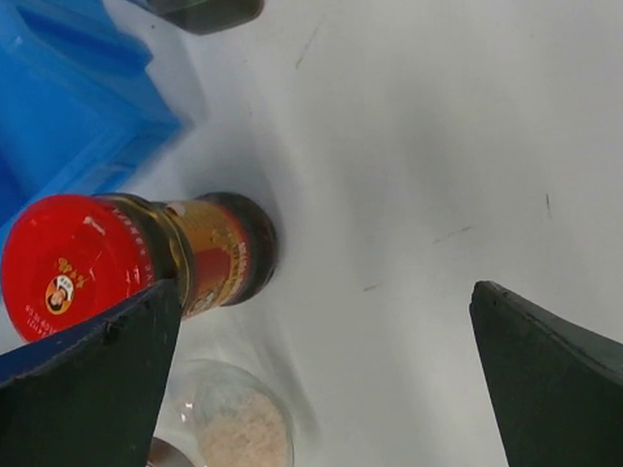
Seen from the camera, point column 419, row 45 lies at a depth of 26.9 cm.
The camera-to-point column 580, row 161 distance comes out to 24.8 cm.
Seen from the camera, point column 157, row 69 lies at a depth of 32.2 cm.
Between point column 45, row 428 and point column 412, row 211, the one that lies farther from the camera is point column 412, row 211.
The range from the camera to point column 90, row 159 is 27.8 cm.
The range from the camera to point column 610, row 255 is 24.7 cm.
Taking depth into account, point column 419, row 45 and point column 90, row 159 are 18.7 cm apart.
